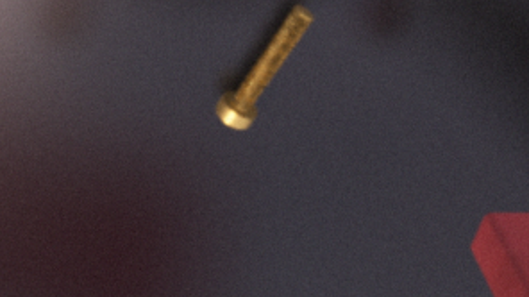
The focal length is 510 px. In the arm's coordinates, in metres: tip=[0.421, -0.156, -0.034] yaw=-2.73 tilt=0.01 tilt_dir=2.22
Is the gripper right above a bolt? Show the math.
Bolt: at (242, 101)
Spot straight below the gripper: (224, 103)
Error right in the image: about 0.003 m
Error up in the image: about 0.005 m
Image right, in the arm's axes = (cos(yaw), sin(yaw)) = (cos(-2.73), sin(-2.73)) = (-0.916, -0.400)
Image up, in the arm's axes = (-sin(yaw), cos(yaw)) = (0.400, -0.916)
Move = error right * image right + error up * image up = 0.003 * (-0.916, -0.400) + 0.005 * (0.400, -0.916) = (-0.001, -0.006) m
New position = tip + move = (0.421, -0.156) + (-0.001, -0.006) = (0.420, -0.162) m
Length of the move = sqrt((-0.001)^2 + (-0.006)^2) = 0.006 m
Lined up (within 0.02 m)? 0.006 < 0.02, so yes
